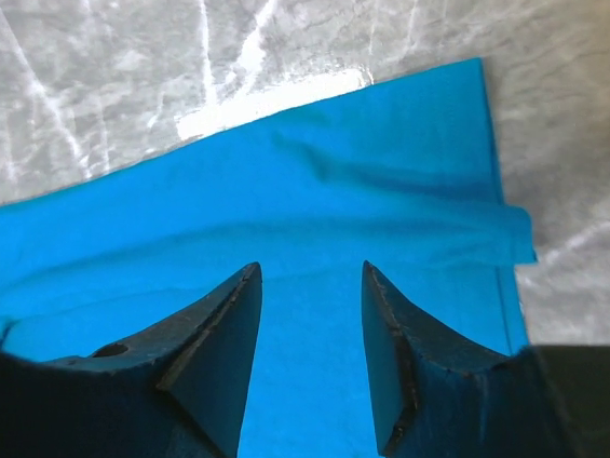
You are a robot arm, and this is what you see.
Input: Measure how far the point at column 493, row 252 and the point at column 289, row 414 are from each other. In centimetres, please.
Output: 17.5 cm or so.
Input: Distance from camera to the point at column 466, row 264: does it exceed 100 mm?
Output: Yep.
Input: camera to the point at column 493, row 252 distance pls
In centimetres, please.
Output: I'd say 19.6 cm.
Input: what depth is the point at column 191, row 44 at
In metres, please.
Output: Looks like 0.224 m.
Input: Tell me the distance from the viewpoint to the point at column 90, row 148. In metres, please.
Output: Approximately 0.272 m.
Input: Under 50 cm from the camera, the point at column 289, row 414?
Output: Yep.
